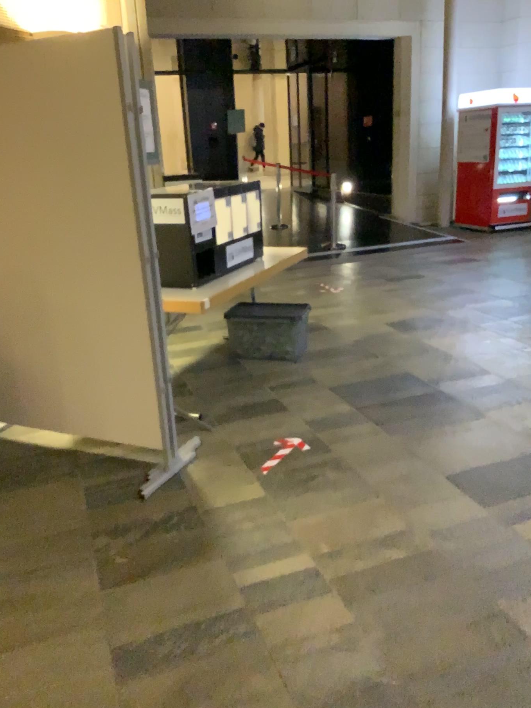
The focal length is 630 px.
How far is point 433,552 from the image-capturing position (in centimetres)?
234

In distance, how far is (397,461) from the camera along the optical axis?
3.01m

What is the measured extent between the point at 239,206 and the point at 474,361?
74.1 inches

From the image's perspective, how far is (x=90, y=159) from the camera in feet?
8.67

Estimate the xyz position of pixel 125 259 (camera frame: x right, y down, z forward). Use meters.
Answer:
(-0.61, -0.41, 2.73)

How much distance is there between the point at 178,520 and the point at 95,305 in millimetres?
1030

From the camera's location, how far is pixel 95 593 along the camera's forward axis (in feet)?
7.33

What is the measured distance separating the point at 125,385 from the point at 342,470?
1098mm

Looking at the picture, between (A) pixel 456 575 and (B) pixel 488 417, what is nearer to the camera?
(A) pixel 456 575

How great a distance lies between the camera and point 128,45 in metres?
2.50

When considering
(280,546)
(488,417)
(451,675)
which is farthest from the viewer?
(488,417)

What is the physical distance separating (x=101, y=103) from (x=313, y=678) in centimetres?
223

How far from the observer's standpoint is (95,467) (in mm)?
3122

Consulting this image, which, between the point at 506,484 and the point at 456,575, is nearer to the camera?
the point at 456,575

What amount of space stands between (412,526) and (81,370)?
1689 millimetres

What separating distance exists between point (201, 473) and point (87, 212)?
131 cm

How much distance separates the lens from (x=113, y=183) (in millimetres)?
2631

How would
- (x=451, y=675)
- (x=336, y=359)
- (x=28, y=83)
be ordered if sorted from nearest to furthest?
(x=451, y=675) → (x=28, y=83) → (x=336, y=359)

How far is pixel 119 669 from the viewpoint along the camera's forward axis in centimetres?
190

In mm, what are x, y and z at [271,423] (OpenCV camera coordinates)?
(36, 389, 3522)

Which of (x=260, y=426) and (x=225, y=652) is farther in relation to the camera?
(x=260, y=426)

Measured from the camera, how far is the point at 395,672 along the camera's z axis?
1825 mm

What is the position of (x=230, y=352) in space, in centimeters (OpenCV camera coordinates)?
(-26, -1, 462)
